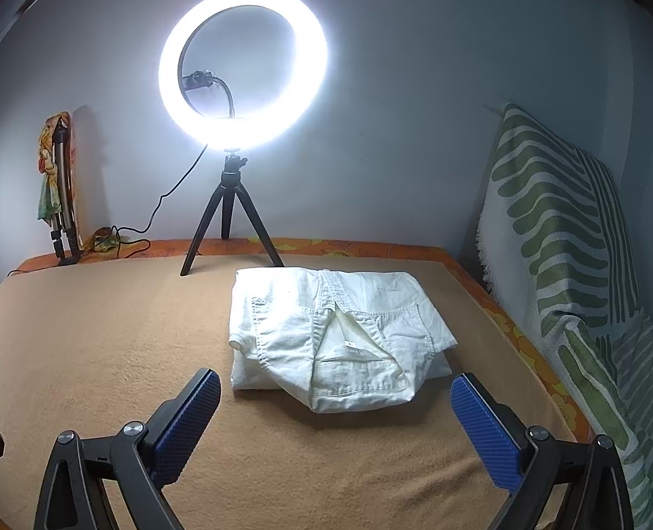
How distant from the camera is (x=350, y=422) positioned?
24.0 centimetres

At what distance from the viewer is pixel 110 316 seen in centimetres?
31.8

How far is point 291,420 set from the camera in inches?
9.25

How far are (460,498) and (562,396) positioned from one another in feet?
0.797

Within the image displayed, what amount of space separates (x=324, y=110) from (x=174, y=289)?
41.0cm

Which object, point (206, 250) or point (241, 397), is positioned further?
point (206, 250)

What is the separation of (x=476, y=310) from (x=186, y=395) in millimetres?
475

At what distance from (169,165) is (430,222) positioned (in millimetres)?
594

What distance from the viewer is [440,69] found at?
441 millimetres

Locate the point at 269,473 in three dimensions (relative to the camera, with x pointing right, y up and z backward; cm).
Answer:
(-4.9, -17.4, -18.6)

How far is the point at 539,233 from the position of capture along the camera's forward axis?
0.432 m

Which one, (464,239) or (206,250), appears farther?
(464,239)

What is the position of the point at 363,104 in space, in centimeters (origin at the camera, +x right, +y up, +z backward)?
(7.0, 31.1, -47.7)

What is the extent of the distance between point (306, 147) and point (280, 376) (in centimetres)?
42.8

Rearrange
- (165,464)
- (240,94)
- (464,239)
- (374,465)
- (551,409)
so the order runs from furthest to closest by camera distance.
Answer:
1. (464,239)
2. (240,94)
3. (551,409)
4. (374,465)
5. (165,464)

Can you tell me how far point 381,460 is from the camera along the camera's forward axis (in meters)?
0.204

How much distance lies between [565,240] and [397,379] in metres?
0.434

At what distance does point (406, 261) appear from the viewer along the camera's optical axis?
574 millimetres

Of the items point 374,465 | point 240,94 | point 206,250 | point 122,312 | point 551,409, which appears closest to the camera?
point 374,465

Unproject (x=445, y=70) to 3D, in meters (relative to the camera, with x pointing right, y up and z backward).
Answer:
(0.242, 0.410, -0.444)

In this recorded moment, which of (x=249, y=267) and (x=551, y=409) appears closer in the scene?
(x=551, y=409)

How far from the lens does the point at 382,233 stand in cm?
64.1

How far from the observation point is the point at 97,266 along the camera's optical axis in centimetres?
42.4
